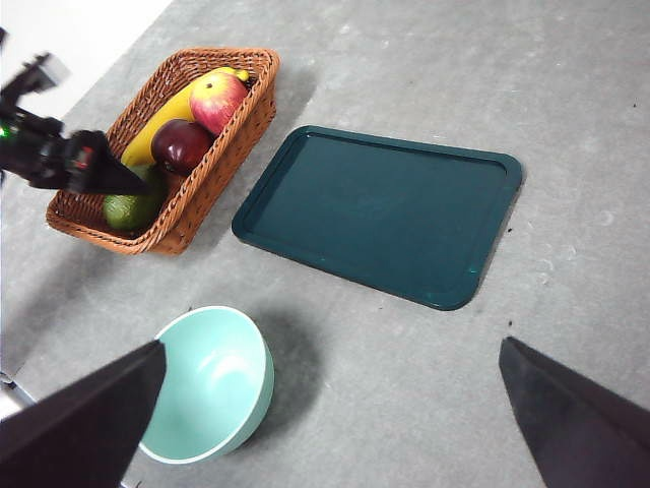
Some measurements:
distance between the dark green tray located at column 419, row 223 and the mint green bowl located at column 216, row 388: 23.4 centimetres
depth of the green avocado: 49.0 centimetres
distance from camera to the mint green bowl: 40.0 centimetres
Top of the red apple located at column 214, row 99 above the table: 7.9 centimetres
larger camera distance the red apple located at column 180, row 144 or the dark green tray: the red apple
